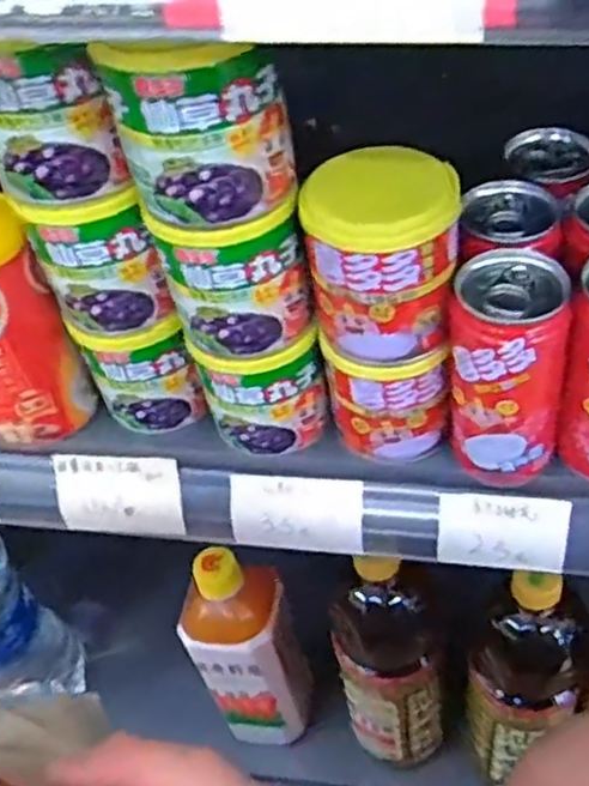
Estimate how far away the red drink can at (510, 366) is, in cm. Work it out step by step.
Opposite edges: (510, 248), (510, 485)
Physical size ≈ 11.2 cm
Apparent size = 485 - 248 = 237 px
Focal length ≈ 800 px
Depth = focal length · physical size / apparent size = 800 · 11.2 / 237 = 37.8 cm
